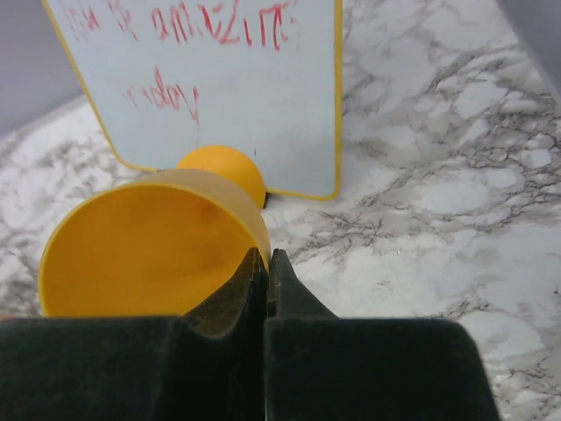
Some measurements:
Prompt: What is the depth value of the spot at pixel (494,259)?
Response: I'd estimate 0.369 m.

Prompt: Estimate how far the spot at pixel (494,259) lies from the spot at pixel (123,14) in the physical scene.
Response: Looks like 0.475 m.

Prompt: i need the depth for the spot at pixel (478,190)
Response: About 0.389 m.

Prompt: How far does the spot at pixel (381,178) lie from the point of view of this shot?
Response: Depth: 0.425 m.

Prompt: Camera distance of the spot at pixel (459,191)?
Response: 0.395 m, roughly.

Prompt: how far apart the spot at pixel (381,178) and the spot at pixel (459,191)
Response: Just about 0.090 m.

